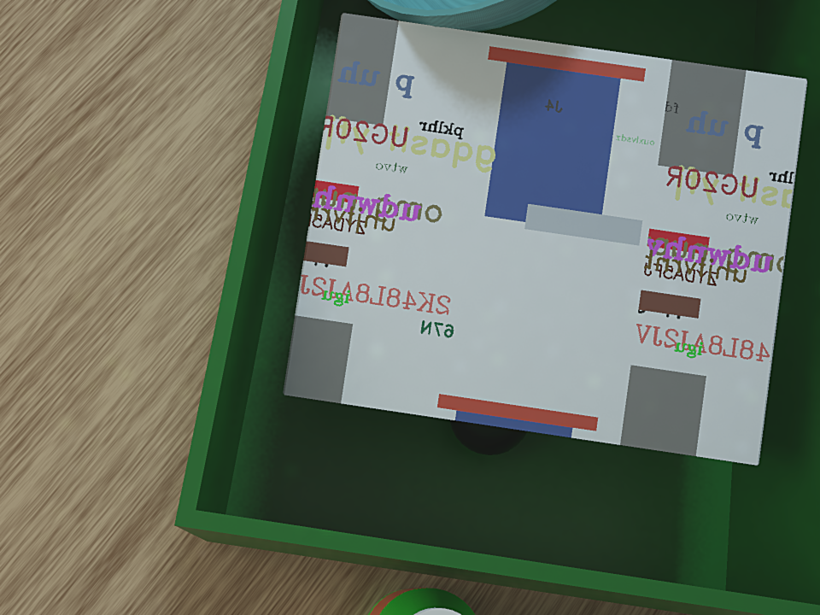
(1) I want the one farther from the camera, pixel [432, 463] or the box at [547, 238]. Tell me briefly.
Solution: For pixel [432, 463] versus the box at [547, 238], the deeper object is pixel [432, 463].
(2) I'd like the distance from the camera to pixel [137, 545]. Roughly is fine. Tell me briefly.
Solution: From the viewpoint of this photo, pixel [137, 545] is 19 inches away.
(3) quick q: pixel [64, 15] under 30 inches from the cam?
Solution: Yes.
(4) Distance to pixel [662, 25] exceeds distance to pixel [227, 546] by how much? Roughly is fine. Tell me briefly.
Solution: The distance from the camera to pixel [662, 25] exceeds that to pixel [227, 546] by 4 inches.
(5) How far does the camera sit from pixel [310, 10]? Roughly is fine. Tell me briefly.
Solution: Measured from the camera, pixel [310, 10] is 20 inches away.
(6) Please compute the straight-line distance between pixel [432, 463] and the box at [547, 238]. Roughly is fine. Tell me briefly.
Solution: distance from pixel [432, 463] to the box at [547, 238] is roughly 6 inches
(7) the depth at pixel [320, 252]? Roughly is fine. Tell me briefly.
Solution: The depth of pixel [320, 252] is 17 inches.
